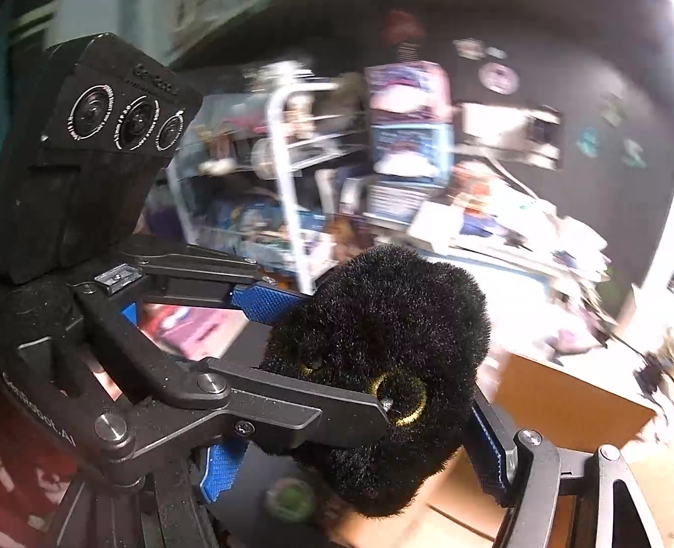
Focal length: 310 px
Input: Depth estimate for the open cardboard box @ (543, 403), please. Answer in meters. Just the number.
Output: 0.169
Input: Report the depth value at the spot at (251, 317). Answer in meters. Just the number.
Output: 0.138
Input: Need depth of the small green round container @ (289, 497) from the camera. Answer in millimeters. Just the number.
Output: 236
